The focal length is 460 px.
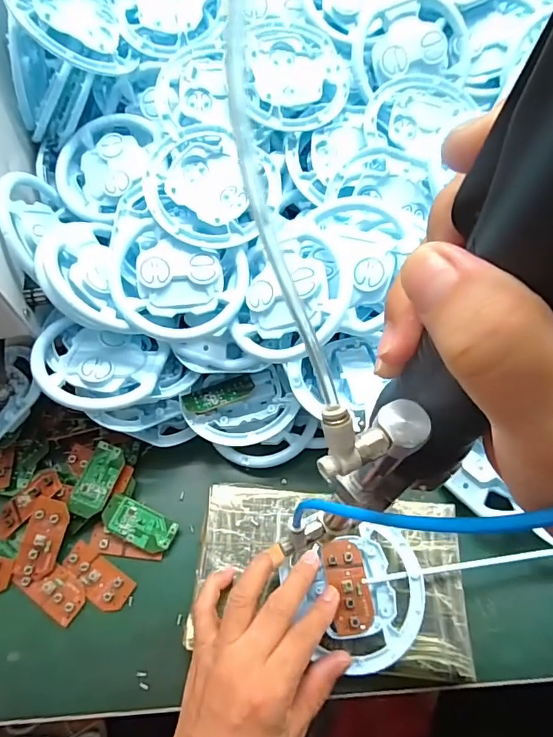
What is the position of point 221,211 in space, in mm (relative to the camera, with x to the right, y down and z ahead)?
(-43, -123, 363)

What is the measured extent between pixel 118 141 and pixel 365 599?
0.425m

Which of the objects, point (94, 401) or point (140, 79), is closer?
point (94, 401)

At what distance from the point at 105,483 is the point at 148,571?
0.080m

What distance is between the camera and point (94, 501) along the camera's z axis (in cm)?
38.2

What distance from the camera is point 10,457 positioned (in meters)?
0.405

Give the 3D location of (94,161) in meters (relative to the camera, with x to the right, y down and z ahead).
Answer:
(-0.161, -0.183, 0.409)

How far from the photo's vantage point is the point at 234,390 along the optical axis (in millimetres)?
391

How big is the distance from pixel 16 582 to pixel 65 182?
1.110 feet

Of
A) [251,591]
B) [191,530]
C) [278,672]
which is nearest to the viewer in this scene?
[278,672]

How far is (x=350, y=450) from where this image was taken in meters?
0.133

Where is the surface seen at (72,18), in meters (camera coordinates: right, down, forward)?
(-0.171, -0.294, 0.387)

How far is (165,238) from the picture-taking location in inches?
14.24

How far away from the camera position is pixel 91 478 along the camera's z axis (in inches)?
15.30

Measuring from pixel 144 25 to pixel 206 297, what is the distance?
263mm

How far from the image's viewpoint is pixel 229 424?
15.27 inches

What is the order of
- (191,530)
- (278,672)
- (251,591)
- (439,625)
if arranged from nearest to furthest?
(278,672) → (251,591) → (439,625) → (191,530)

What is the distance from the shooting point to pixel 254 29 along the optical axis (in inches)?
15.30

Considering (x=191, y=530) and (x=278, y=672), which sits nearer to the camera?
(x=278, y=672)

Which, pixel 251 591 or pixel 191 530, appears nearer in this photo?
pixel 251 591

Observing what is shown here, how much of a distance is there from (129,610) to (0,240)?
0.969 ft

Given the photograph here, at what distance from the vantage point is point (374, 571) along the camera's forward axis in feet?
1.131

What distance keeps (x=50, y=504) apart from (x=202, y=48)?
406 mm
